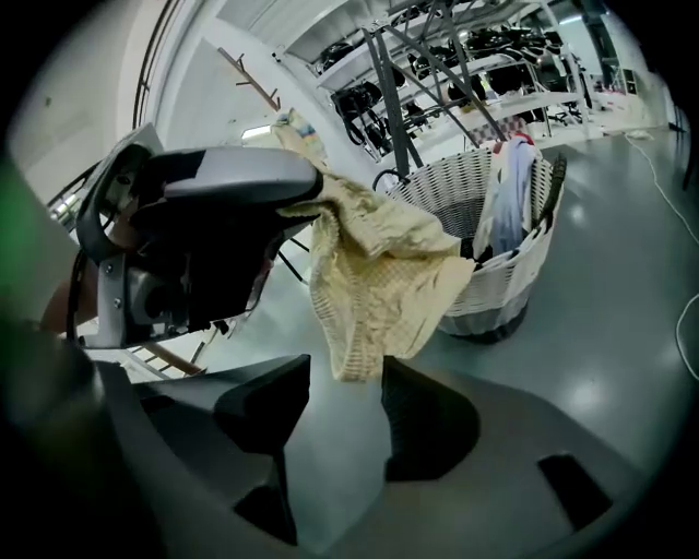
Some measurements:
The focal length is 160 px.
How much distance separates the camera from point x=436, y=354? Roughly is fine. 45 cm
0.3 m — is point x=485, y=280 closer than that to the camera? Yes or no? yes
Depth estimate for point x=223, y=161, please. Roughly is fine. 6 cm
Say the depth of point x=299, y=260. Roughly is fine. 192 cm
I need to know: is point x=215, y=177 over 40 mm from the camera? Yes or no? yes
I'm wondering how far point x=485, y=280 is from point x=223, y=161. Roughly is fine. 25 cm
